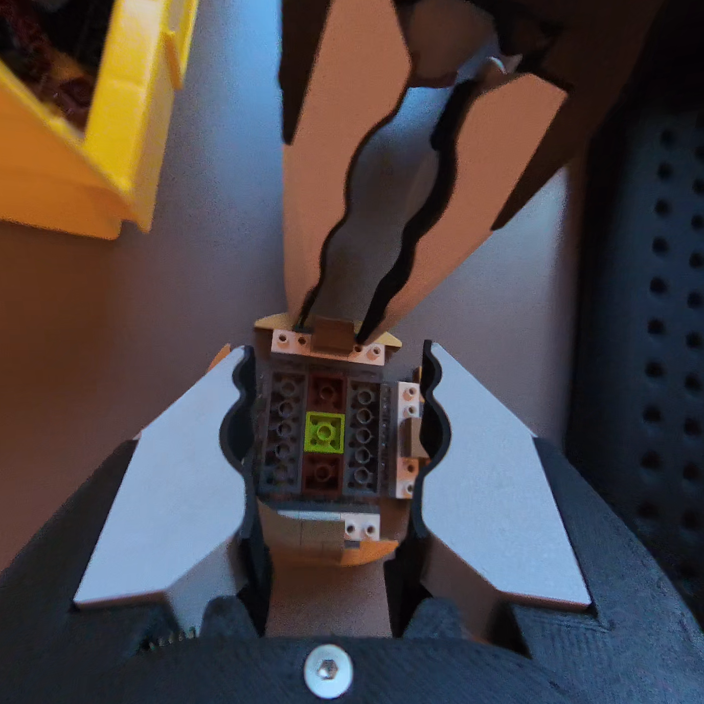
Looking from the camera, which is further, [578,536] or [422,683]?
[578,536]

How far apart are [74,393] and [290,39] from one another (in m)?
0.140

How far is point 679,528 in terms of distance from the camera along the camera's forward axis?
18.1cm

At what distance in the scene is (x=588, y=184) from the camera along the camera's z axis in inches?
9.43

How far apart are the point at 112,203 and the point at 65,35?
8.6 centimetres

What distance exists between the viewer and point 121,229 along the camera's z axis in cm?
17.4

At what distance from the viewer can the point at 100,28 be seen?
170 mm

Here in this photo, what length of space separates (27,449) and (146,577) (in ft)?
0.405

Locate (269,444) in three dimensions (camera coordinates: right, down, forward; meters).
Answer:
(-0.033, 0.037, 0.159)

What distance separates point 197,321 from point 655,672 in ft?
0.555

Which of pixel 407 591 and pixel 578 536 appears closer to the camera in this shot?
pixel 578 536

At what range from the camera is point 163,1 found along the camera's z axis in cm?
14.5

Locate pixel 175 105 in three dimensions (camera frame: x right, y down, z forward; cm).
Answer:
(-8.0, -10.9, 19.3)

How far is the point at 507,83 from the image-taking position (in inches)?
4.82

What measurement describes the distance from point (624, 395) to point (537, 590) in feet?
0.536

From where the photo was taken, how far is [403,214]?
0.685 feet

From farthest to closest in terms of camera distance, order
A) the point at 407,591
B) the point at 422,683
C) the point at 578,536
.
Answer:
1. the point at 407,591
2. the point at 578,536
3. the point at 422,683

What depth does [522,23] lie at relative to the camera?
0.117 m

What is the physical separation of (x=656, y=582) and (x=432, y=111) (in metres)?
0.229

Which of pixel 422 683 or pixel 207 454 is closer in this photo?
pixel 422 683

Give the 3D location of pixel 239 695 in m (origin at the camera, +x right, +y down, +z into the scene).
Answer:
(-0.013, 0.040, 0.044)

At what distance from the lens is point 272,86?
20.7 cm

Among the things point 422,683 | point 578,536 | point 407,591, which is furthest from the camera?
point 407,591
